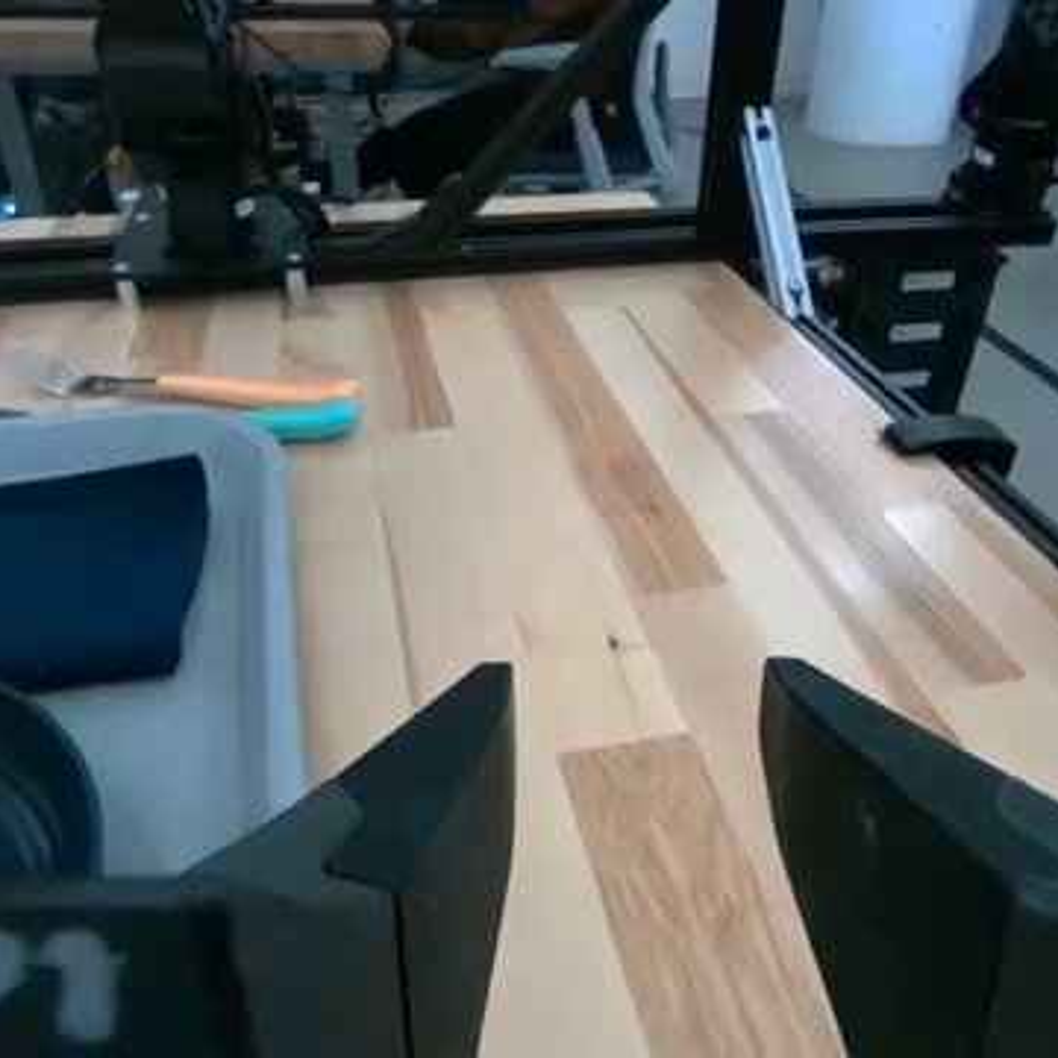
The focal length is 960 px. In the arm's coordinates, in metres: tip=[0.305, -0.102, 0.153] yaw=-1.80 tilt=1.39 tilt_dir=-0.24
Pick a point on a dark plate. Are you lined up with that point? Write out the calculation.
Dark plate: at (30, 833)
Going straight down, the gripper lands: below the picture
Offset right in the picture ≈ -0.154 m
Offset up in the picture ≈ 0.102 m
Picture right, in the arm's axes = (cos(yaw), sin(yaw)) = (cos(-1.80), sin(-1.80)) = (-0.227, -0.974)
Picture up, in the arm's axes = (-sin(yaw), cos(yaw)) = (0.974, -0.227)
Move = offset right × picture right + offset up × picture up = -0.154 × (-0.227, -0.974) + 0.102 × (0.974, -0.227) = (0.134, 0.127) m
Goal = tip + move = (0.305, -0.102) + (0.134, 0.127) = (0.439, 0.025) m
Length of the move = √(0.134² + 0.127²) = 0.185 m
Lined up (within 0.02 m)? 0.185 ≥ 0.02, so no
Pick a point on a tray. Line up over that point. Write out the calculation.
Tray: at (186, 739)
Going straight down, the gripper lands: below the picture
Offset right in the picture ≈ -0.129 m
Offset up in the picture ≈ 0.152 m
Picture right, in the arm's axes = (cos(yaw), sin(yaw)) = (cos(-1.80), sin(-1.80)) = (-0.227, -0.974)
Picture up, in the arm's axes = (-sin(yaw), cos(yaw)) = (0.974, -0.227)
Move = offset right × picture right + offset up × picture up = -0.129 × (-0.227, -0.974) + 0.152 × (0.974, -0.227) = (0.177, 0.091) m
Goal = tip + move = (0.305, -0.102) + (0.177, 0.091) = (0.482, -0.011) m
Length of the move = √(0.177² + 0.091²) = 0.199 m
Lined up to begin with (within 0.02 m)? 0.199 ≥ 0.02, so no
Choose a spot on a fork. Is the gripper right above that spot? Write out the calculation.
Fork: at (277, 398)
Going straight down, the gripper lands: below the picture
Offset right in the picture ≈ -0.155 m
Offset up in the picture ≈ 0.383 m
Picture right, in the arm's axes = (cos(yaw), sin(yaw)) = (cos(-1.80), sin(-1.80)) = (-0.227, -0.974)
Picture up, in the arm's axes = (-sin(yaw), cos(yaw)) = (0.974, -0.227)
Move = offset right × picture right + offset up × picture up = -0.155 × (-0.227, -0.974) + 0.383 × (0.974, -0.227) = (0.408, 0.064) m
Goal = tip + move = (0.305, -0.102) + (0.408, 0.064) = (0.713, -0.038) m
Length of the move = √(0.408² + 0.064²) = 0.413 m
Lined up (within 0.02 m)? 0.413 ≥ 0.02, so no
